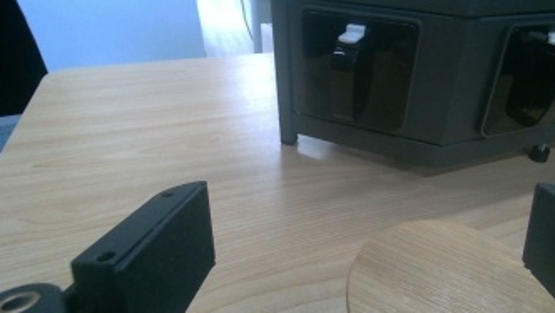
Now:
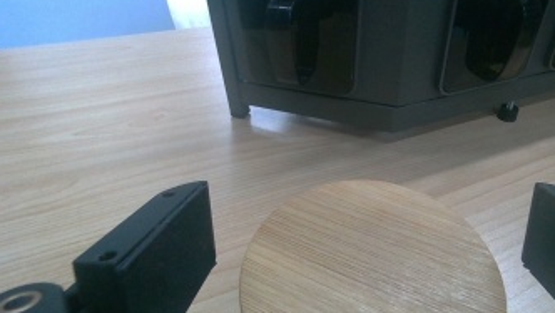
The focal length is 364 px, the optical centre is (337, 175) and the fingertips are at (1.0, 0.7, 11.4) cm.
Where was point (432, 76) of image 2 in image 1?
[475, 119]
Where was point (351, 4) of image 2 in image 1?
[409, 54]
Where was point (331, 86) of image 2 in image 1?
[382, 123]
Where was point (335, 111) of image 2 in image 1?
[382, 146]
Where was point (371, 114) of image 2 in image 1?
[416, 151]
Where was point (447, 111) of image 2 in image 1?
[484, 151]
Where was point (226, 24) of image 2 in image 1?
[288, 62]
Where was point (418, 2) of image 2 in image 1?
[469, 56]
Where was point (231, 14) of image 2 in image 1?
[295, 54]
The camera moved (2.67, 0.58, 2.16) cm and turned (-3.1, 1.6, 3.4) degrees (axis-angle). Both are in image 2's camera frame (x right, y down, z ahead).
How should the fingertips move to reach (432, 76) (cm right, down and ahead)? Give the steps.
Match in image 1: (475, 119)
Lens distortion: small
Corrected for the turn = (475, 119) rotated by (3.1, -1.6, -3.4) degrees = (461, 92)
Shift in x = 461 − 432 = 29 px
Pixels from centre = 461 − 337 = 124 px
Depth = (focal length × move right − pixels from centre × move ahead) ÷ shift = (364 × 2.67 − 124 × 2.16) ÷ 29 = (971.88 − 267.84) ÷ 29 = 704.04 ÷ 29 = 24.3 cm
Right of the camera = (x − centre x) × depth ÷ focal length = (432 − 337) × 24.3 ÷ 364 = 6.3 cm
Down from the camera = (y − centre y) × depth ÷ focal length = (76 − 175) × 24.3 ÷ 364 = -6.6 cm
From the fingertips = (right, down, depth) − fingertips = (6.3, -6.6, 24.3) − (1.0, 0.7, 11.4) = (5.3, -7.3, 12.9) cm
Between the fingers? no
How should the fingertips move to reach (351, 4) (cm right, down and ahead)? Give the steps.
Match in image 1: (409, 54)
Lens distortion: small
Corrected for the turn = (409, 54) rotated by (3.1, -1.6, -3.4) degrees = (392, 29)
Shift in x = 392 − 351 = 41 px
Pixels from centre = 392 − 337 = 55 px
Depth = (focal length × move right − pixels from centre × move ahead) ÷ shift = (364 × 2.67 − 55 × 2.16) ÷ 41 = (971.88 − 118.8) ÷ 41 = 853.08 ÷ 41 = 20.8 cm
Right of the camera = (x − centre x) × depth ÷ focal length = (351 − 337) × 20.8 ÷ 364 = 0.8 cm
Down from the camera = (y − centre y) × depth ÷ focal length = (4 − 175) × 20.8 ÷ 364 = -9.8 cm
From the fingertips = (right, down, depth) − fingertips = (0.8, -9.8, 20.8) − (1.0, 0.7, 11.4) = (-0.2, -10.5, 9.4) cm
Between the fingers? no
